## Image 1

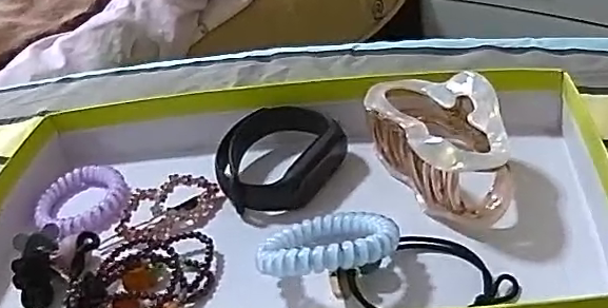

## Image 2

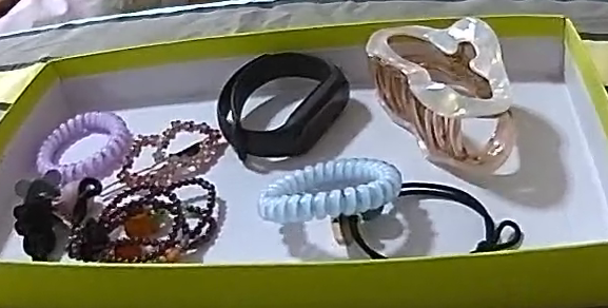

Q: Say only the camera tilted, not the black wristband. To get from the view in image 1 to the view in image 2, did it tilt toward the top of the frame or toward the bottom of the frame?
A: toward the bottom of the frame
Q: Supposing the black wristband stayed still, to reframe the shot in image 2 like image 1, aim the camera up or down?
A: up
